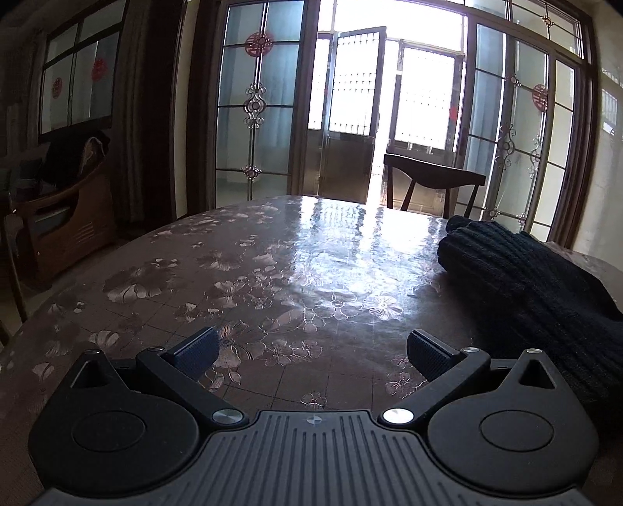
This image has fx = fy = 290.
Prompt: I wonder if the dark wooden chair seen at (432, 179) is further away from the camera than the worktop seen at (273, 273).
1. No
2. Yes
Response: 2

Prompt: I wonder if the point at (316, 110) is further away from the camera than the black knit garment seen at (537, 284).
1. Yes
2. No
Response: 1

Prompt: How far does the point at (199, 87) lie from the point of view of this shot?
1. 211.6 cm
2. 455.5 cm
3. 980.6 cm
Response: 1

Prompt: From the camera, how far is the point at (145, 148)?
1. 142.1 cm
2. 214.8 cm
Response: 2

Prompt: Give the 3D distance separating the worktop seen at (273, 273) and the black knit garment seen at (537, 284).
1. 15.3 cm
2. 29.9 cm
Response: 2

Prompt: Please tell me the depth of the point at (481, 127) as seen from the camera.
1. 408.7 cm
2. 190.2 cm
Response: 2

